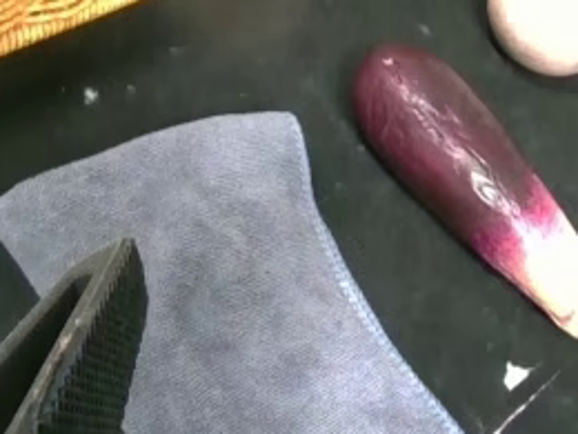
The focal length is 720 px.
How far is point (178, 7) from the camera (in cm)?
30.2
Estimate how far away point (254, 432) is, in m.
0.232
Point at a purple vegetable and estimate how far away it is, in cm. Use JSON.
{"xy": [441, 143], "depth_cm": 28.7}
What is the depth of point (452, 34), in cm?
35.1
